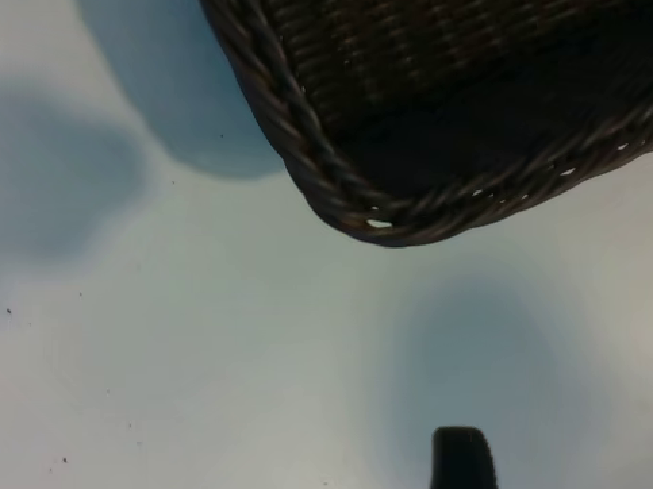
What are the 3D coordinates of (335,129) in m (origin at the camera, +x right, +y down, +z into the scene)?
(0.004, -0.049, 0.300)

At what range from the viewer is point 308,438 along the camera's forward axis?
0.302m

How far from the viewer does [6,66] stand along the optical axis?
28.1 cm

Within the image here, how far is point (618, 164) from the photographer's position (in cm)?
23.7

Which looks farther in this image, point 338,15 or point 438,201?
point 338,15

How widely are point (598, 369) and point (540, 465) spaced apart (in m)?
0.055

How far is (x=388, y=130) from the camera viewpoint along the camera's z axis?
30.0 cm

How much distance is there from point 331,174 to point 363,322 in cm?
10.9

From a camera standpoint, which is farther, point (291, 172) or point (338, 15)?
point (338, 15)

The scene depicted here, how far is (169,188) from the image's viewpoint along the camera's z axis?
29.4cm

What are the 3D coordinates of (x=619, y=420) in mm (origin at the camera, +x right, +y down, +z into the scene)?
(144, 86, 341)

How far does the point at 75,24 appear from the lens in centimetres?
28.9

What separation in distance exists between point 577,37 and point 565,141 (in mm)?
117

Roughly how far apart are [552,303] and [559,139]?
124 millimetres

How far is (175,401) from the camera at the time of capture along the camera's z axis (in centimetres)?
28.9

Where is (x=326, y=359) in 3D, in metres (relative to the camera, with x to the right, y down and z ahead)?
(0.000, 0.050, 0.306)

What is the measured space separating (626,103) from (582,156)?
30 millimetres

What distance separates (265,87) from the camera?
0.714 feet

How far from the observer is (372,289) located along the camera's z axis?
31.4cm

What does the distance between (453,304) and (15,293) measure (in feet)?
0.606

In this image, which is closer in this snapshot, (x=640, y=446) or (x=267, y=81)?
(x=267, y=81)
